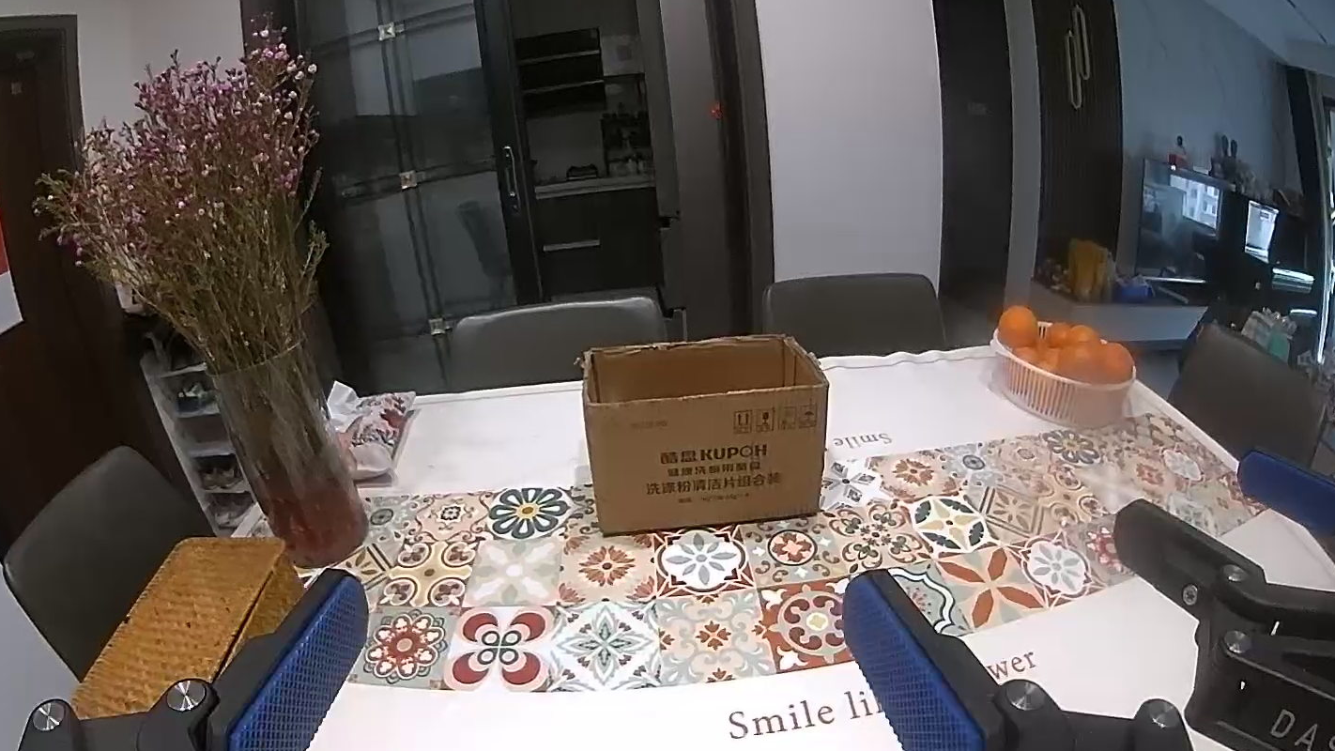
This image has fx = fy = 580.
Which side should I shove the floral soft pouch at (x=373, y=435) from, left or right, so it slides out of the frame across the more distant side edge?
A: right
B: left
B: left
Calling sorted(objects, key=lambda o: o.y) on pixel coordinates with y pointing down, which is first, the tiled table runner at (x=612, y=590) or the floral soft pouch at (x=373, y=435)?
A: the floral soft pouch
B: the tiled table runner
A: the floral soft pouch
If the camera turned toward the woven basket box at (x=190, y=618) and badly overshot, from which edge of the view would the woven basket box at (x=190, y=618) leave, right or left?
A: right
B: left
A: right
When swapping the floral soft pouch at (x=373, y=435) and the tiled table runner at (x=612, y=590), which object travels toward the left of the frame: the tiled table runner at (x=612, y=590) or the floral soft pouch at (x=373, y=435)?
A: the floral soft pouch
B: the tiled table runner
B: the tiled table runner
